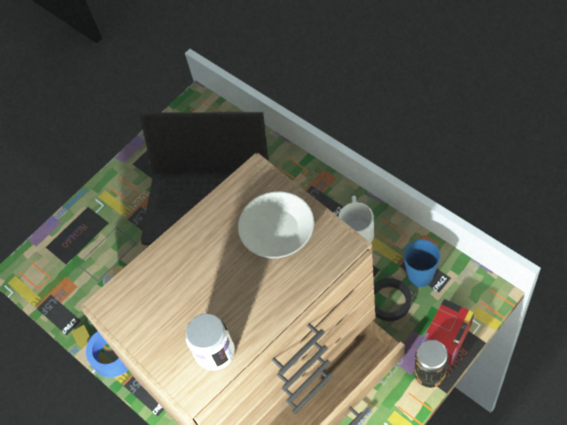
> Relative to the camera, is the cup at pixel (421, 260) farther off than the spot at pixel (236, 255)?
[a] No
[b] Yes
b
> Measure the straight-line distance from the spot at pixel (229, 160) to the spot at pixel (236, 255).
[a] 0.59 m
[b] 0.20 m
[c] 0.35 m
a
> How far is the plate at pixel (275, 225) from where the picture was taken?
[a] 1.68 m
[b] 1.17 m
a
